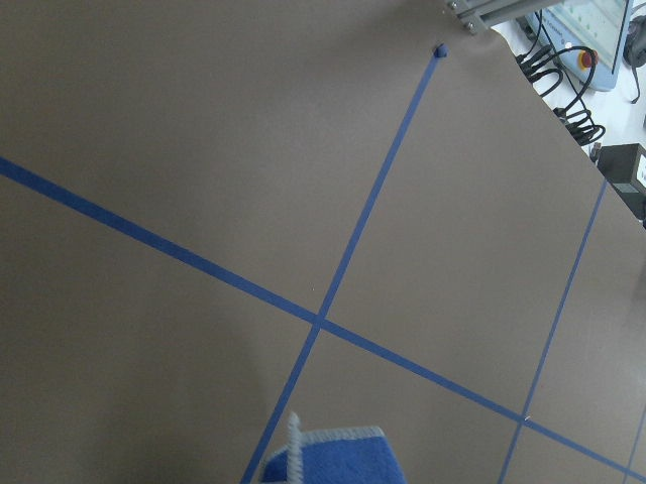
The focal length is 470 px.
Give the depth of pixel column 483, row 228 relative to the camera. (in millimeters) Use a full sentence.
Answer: The z-distance from the camera to pixel column 483, row 228 is 583 mm.
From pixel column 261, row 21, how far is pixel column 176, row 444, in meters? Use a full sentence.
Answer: distance from pixel column 261, row 21 to pixel column 176, row 444 is roughly 0.359 m
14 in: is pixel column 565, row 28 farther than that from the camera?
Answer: Yes.
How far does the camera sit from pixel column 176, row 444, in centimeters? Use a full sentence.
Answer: The distance from the camera to pixel column 176, row 444 is 38.4 cm.
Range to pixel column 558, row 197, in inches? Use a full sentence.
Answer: Pixel column 558, row 197 is at a depth of 26.4 in.
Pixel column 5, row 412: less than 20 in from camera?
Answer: Yes.
